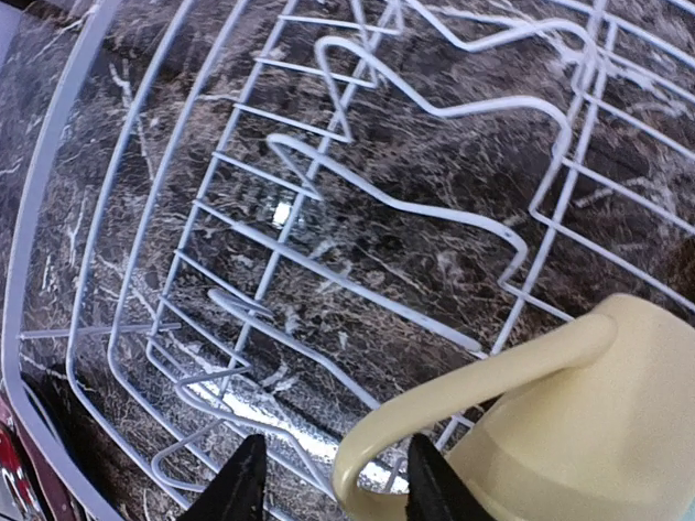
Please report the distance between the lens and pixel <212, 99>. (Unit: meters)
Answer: 0.226 m
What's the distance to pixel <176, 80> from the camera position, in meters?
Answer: 0.239 m
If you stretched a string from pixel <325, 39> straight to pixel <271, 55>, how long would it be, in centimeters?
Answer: 3.7 cm
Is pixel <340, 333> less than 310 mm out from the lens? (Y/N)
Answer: Y
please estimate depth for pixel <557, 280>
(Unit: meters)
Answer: 0.158 m
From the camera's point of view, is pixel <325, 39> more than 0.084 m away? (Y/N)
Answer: Y
